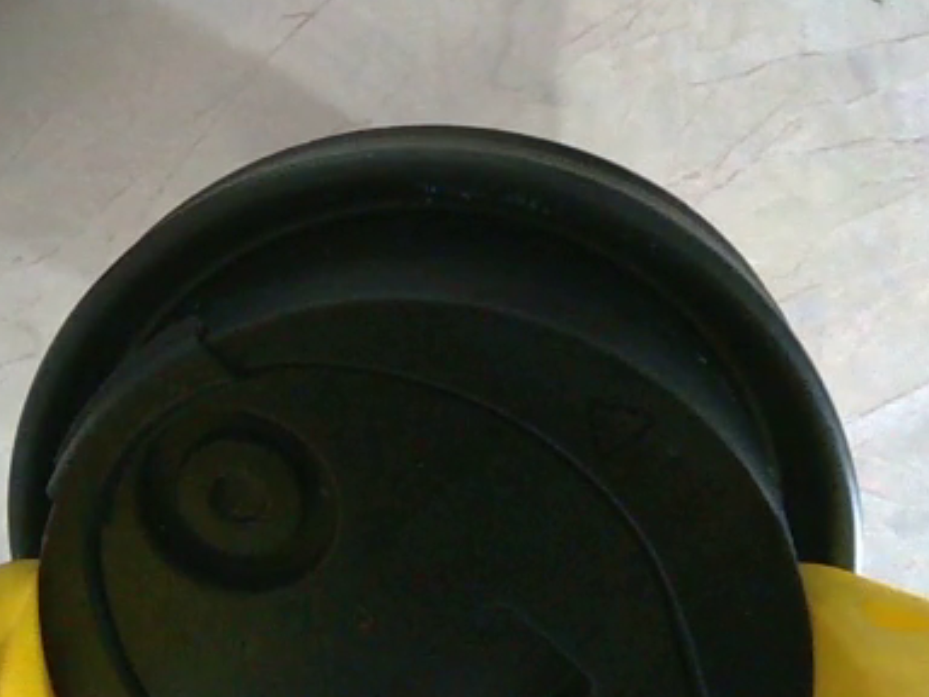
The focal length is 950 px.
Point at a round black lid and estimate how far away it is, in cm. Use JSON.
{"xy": [429, 470], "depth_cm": 7.7}
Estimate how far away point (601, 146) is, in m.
0.237
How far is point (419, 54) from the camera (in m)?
0.234
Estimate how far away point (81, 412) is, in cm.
8.5
